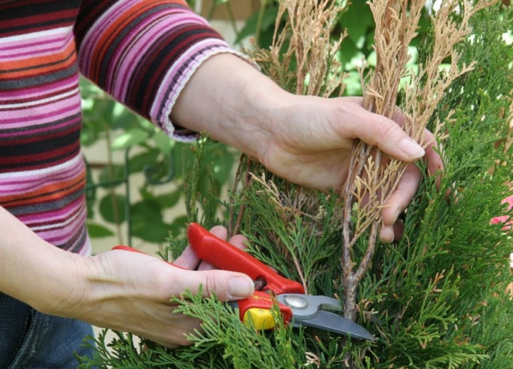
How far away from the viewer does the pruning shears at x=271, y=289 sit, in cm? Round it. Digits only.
75
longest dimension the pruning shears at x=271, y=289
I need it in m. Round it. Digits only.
0.19
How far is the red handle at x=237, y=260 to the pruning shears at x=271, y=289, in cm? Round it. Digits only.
4
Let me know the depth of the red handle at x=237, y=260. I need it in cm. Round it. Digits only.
78
